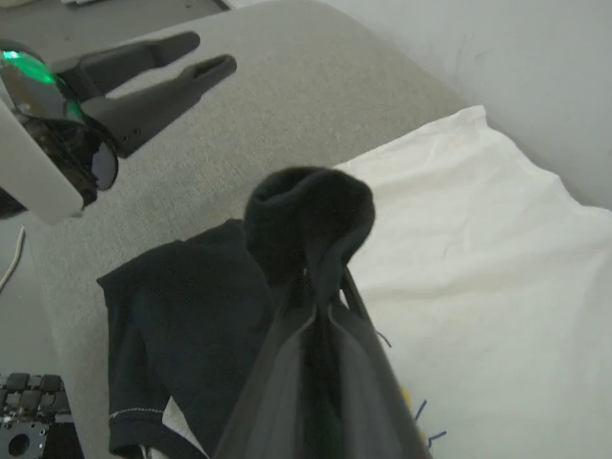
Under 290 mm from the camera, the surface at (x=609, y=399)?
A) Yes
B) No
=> A)
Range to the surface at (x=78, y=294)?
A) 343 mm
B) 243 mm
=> B)
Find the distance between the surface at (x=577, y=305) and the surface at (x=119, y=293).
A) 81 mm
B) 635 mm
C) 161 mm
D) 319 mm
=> D)
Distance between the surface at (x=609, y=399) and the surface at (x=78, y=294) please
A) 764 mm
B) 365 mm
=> B)
